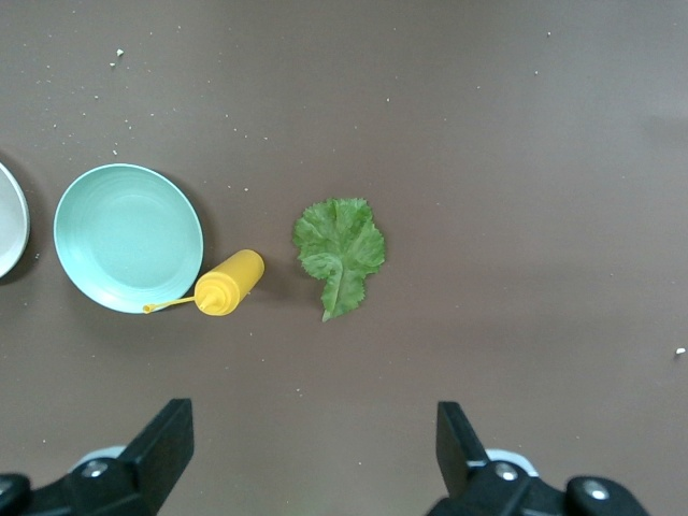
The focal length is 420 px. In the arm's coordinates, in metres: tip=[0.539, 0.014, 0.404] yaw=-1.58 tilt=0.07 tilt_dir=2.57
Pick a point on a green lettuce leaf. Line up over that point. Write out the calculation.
Green lettuce leaf: at (338, 239)
Where the gripper would land: (346, 253)
Gap right in the image ≈ -0.010 m
Gap up in the image ≈ 0.020 m
Image right, in the arm's axes = (cos(yaw), sin(yaw)) = (cos(-1.58), sin(-1.58)) = (-0.009, -1.000)
Image up, in the arm's axes = (-sin(yaw), cos(yaw)) = (1.000, -0.009)
Move = gap right * image right + gap up * image up = -0.010 * (-0.009, -1.000) + 0.020 * (1.000, -0.009) = (0.020, 0.010) m
Target = tip + move = (0.539, 0.014) + (0.020, 0.010) = (0.559, 0.024) m
Distance to move = sqrt(0.020^2 + 0.010^2) = 0.022 m
Lined up to begin with (within 0.02 m)? 0.022 >= 0.02, so no
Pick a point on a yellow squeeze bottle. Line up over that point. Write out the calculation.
Yellow squeeze bottle: at (220, 289)
Where the gripper would land: (346, 253)
Gap right in the image ≈ -0.123 m
Gap up in the image ≈ -0.013 m
Image right, in the arm's axes = (cos(yaw), sin(yaw)) = (cos(-1.58), sin(-1.58)) = (-0.009, -1.000)
Image up, in the arm's axes = (-sin(yaw), cos(yaw)) = (1.000, -0.009)
Move = gap right * image right + gap up * image up = -0.123 * (-0.009, -1.000) + (-0.013) * (1.000, -0.009) = (-0.012, 0.123) m
Target = tip + move = (0.539, 0.014) + (-0.012, 0.123) = (0.527, 0.137) m
Distance to move = sqrt((-0.012)^2 + 0.123^2) = 0.124 m
Lined up to begin with (within 0.02 m)? 0.124 >= 0.02, so no
